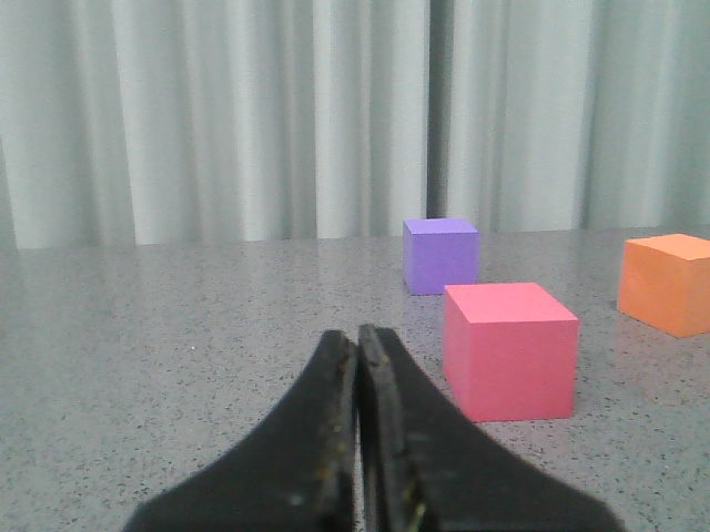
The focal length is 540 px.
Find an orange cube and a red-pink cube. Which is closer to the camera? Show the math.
Orange cube: pixel (667, 282), depth ~ 41.9 cm
Red-pink cube: pixel (510, 348), depth ~ 29.9 cm
Depths: 29.9 < 41.9
Closer to the camera: red-pink cube
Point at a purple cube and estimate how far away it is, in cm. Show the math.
Pixel: (440, 254)
Edges: (403, 256), (478, 256)
Span in the image = 478 - 403 = 75 px
Physical span ~ 7.2 cm
Distance = focal length * physical span / span in the image = 540 * 7.2 / 75 = 51.8 cm
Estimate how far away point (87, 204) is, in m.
0.72
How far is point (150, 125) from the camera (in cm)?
67.8
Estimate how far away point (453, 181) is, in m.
0.72
